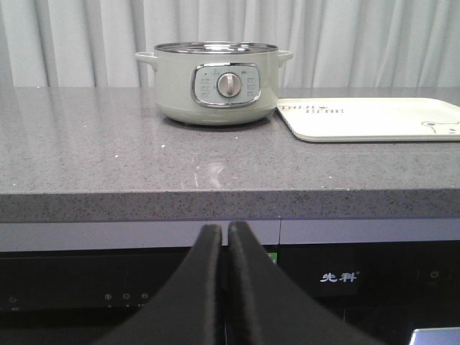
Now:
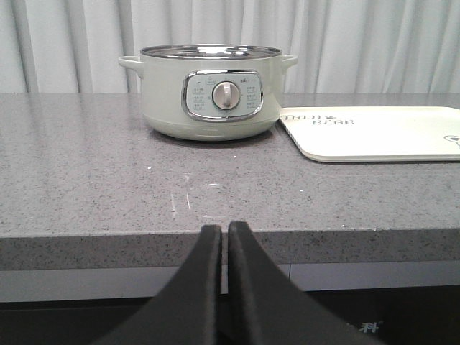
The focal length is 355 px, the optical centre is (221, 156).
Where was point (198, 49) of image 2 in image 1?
[205, 46]
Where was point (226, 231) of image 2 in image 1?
[227, 190]
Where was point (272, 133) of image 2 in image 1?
[269, 120]
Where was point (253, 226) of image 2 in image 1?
[249, 186]
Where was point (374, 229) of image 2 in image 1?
[348, 189]
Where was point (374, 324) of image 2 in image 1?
[352, 274]
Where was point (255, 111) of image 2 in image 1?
[254, 98]
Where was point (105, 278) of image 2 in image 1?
[130, 229]
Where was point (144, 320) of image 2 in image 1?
on the gripper
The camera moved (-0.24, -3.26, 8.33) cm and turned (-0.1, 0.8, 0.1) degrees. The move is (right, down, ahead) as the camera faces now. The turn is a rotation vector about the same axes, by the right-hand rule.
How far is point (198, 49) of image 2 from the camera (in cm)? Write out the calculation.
Match in image 1: (205, 46)
Lens distortion: small
With the camera's turn undone = (205, 46) rotated by (0.1, -0.8, -0.1) degrees = (200, 45)
Shift in y = 45 - 49 = -4 px, too small to triangulate
Estimated depth: about 70.6 cm
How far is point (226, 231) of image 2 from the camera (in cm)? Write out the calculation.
Match in image 1: (227, 190)
Lens distortion: small
With the camera's turn undone = (227, 190) rotated by (0.1, -0.8, -0.1) degrees = (222, 189)
Shift in y = 189 - 231 = -42 px
Pixels from centre = 189 - 156 = 33 px
Depth = (focal length * move down - pixels from centre * move ahead) / shift = (355 * (-3.26) - 33 * 8.33) / (-42) = (-1157.3 - 274.89) / (-42) = -1432.19 / (-42) = 34.1 cm
